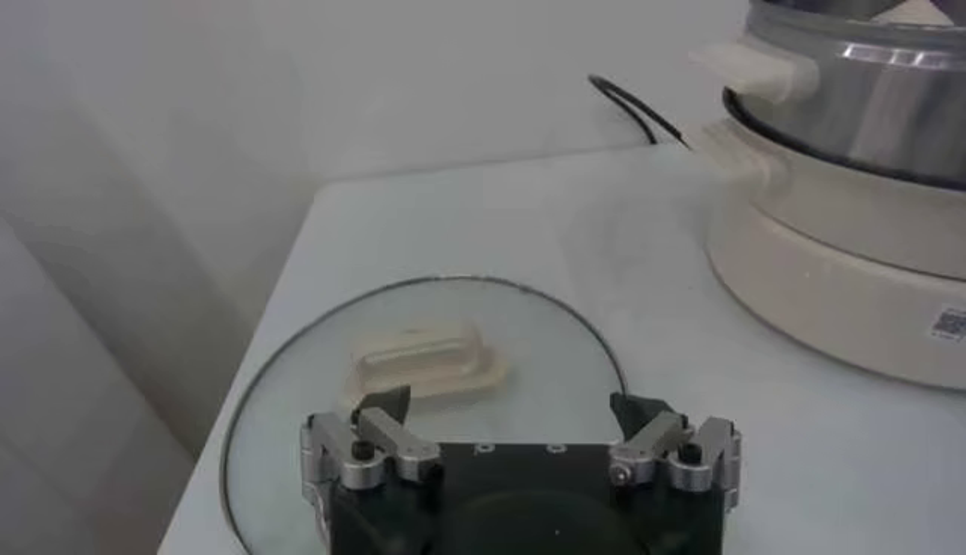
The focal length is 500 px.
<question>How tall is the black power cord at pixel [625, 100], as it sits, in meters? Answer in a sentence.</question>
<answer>It stands 0.098 metres high.</answer>
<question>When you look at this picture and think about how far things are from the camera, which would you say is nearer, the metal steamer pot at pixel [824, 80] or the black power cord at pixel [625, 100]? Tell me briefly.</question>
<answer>The metal steamer pot, by the look of it.</answer>
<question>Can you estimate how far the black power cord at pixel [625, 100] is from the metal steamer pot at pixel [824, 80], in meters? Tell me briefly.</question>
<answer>Just about 0.342 metres.</answer>
